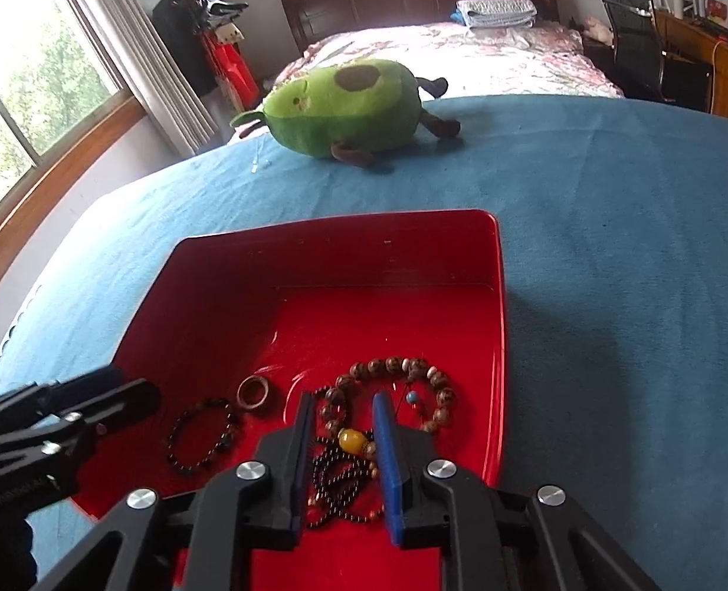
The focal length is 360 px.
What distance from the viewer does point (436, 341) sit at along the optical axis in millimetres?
232

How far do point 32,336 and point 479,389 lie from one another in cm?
66.7

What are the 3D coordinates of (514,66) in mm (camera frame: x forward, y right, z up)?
(1255, 665, 996)

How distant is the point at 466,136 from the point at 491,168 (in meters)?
0.073

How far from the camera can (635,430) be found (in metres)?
0.154

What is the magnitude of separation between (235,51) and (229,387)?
2.215 m

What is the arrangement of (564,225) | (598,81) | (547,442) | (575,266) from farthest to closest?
(598,81) > (564,225) > (575,266) > (547,442)

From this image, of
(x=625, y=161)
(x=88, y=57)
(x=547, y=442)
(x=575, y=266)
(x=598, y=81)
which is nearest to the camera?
(x=547, y=442)

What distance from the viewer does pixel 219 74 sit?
1.815 m

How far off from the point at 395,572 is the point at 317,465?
7.9cm

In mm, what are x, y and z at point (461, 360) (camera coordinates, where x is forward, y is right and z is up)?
(218, 61, -40)

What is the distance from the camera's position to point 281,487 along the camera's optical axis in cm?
7.2

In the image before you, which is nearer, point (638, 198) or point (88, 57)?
point (638, 198)

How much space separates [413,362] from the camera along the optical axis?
215 mm

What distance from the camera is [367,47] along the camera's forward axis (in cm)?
172.9

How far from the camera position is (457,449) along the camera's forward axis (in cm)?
18.5

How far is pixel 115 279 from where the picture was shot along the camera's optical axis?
415mm

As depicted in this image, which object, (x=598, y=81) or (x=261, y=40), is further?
(x=261, y=40)

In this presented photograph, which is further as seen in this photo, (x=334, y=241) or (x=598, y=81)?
(x=598, y=81)

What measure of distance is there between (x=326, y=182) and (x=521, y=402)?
29.7cm

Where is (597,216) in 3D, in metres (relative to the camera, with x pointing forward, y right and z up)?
(0.252, 0.195, 0.067)

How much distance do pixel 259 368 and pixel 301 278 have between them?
78 millimetres

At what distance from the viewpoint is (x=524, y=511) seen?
64mm
